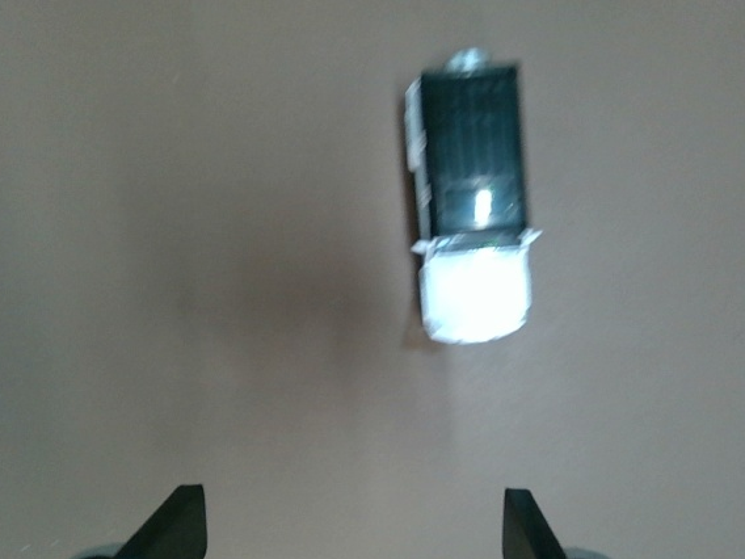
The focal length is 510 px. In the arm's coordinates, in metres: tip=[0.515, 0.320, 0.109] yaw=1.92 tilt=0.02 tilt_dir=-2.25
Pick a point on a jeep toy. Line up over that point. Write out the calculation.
Jeep toy: at (476, 217)
Going straight down, the gripper lands at: (372, 405)
Offset right in the picture ≈ 0.049 m
Offset up in the picture ≈ 0.097 m
Picture right, in the arm's axes = (cos(yaw), sin(yaw)) = (cos(1.92), sin(1.92)) = (-0.342, 0.940)
Picture up, in the arm's axes = (-sin(yaw), cos(yaw)) = (-0.940, -0.342)
Move = offset right × picture right + offset up × picture up = 0.049 × (-0.342, 0.940) + 0.097 × (-0.940, -0.342) = (-0.108, 0.013) m
New position = tip + move = (0.515, 0.320) + (-0.108, 0.013) = (0.407, 0.333) m
Distance to move = √((-0.108)² + 0.013²) = 0.109 m
Lined up before the move (within 0.02 m)? 0.109 ≥ 0.02, so no
